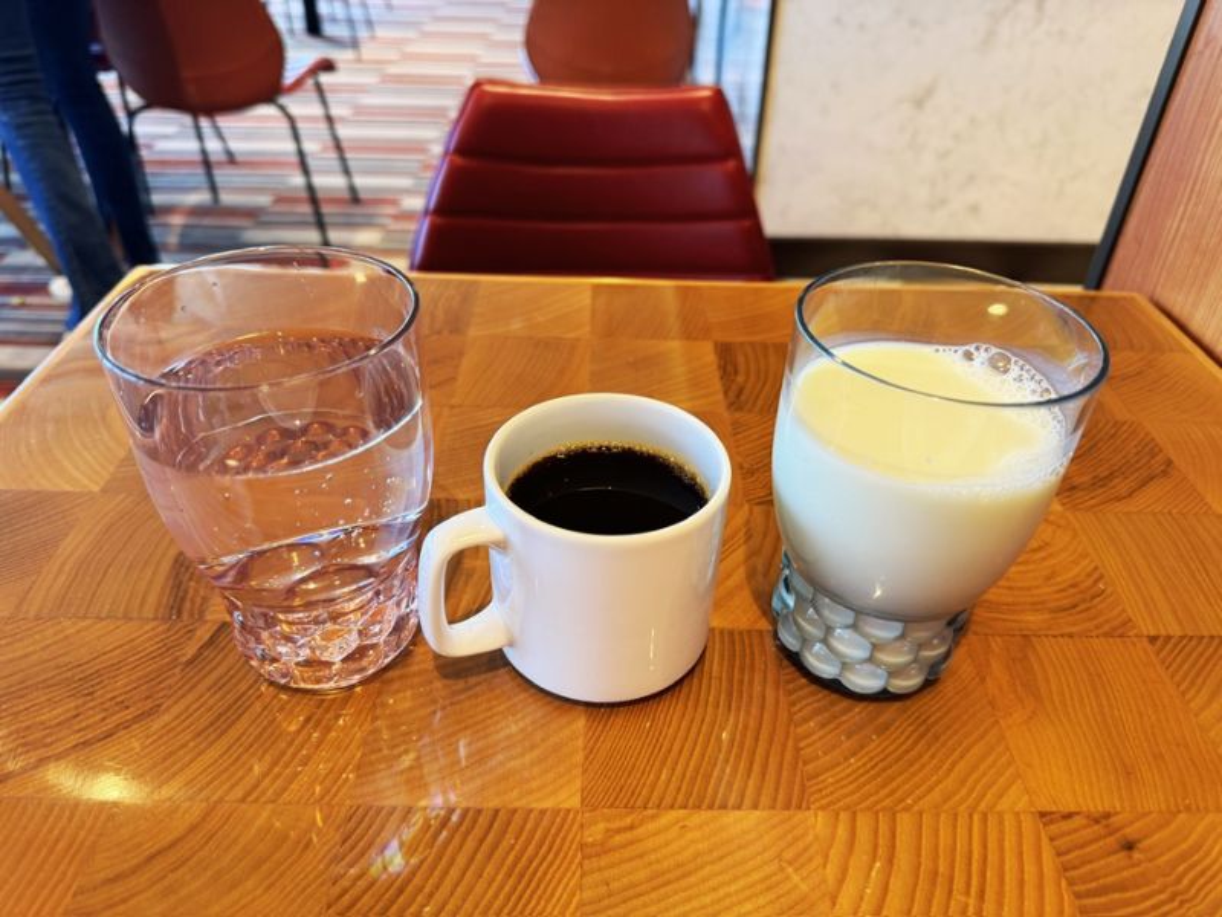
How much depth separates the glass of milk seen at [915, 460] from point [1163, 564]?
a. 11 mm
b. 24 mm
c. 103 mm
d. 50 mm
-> c.
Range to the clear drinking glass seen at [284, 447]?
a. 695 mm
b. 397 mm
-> b.
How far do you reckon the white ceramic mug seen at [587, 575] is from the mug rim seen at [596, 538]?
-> 13 mm
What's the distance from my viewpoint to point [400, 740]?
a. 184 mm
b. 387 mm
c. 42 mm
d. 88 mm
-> b.
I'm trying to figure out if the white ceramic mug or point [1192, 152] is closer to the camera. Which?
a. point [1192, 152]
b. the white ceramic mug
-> b.
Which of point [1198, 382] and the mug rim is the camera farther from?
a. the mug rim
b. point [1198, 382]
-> b.
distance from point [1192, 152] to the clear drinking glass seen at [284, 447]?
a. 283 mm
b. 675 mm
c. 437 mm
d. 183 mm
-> c.
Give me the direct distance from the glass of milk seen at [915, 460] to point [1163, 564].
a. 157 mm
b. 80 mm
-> a.
